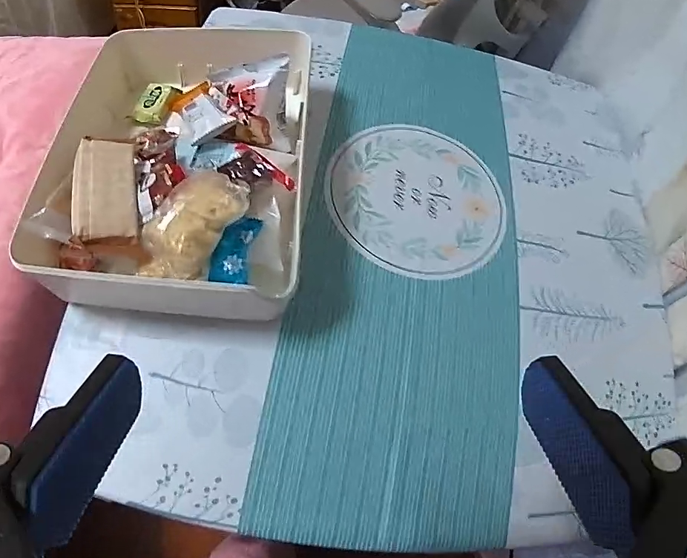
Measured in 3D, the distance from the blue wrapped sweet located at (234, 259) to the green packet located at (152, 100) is 10.5 in.
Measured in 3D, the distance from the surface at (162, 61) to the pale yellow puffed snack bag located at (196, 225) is 11.1 in.
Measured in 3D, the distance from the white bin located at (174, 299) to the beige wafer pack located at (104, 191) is 4.6 in.
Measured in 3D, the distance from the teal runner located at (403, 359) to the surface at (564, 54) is 23.8 in.
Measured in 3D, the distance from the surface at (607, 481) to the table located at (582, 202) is 20.6 in.
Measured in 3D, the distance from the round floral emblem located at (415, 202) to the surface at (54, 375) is 15.6 in.
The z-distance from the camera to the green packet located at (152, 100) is 18.6 in.
